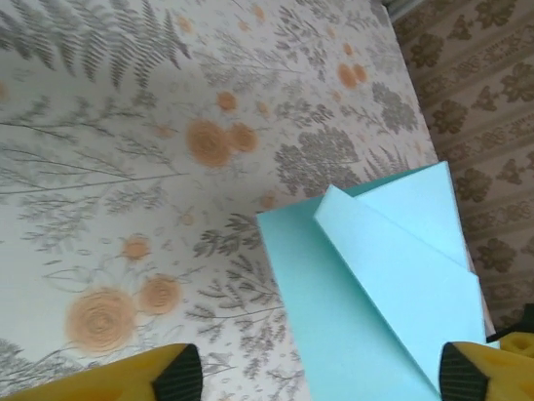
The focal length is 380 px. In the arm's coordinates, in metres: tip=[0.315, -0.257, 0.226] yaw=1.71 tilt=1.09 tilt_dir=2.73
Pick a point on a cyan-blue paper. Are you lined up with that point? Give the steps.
Cyan-blue paper: pixel (369, 259)
Spot straight below the gripper: (79, 377)
Gap right in the picture: about 0.051 m
Gap up in the picture: about 0.042 m
Picture right, in the arm's axes = (cos(yaw), sin(yaw)) = (cos(1.71), sin(1.71)) = (-0.139, 0.990)
Picture up, in the arm's axes = (-sin(yaw), cos(yaw)) = (-0.990, -0.139)
Move = gap right * picture right + gap up * picture up = 0.051 * (-0.139, 0.990) + 0.042 * (-0.990, -0.139) = (-0.049, 0.045) m
New position = tip + move = (0.315, -0.257) + (-0.049, 0.045) = (0.266, -0.212) m
Distance to move = sqrt((-0.049)^2 + 0.045^2) = 0.067 m
Lined up (within 0.02 m)? 0.067 >= 0.02, so no
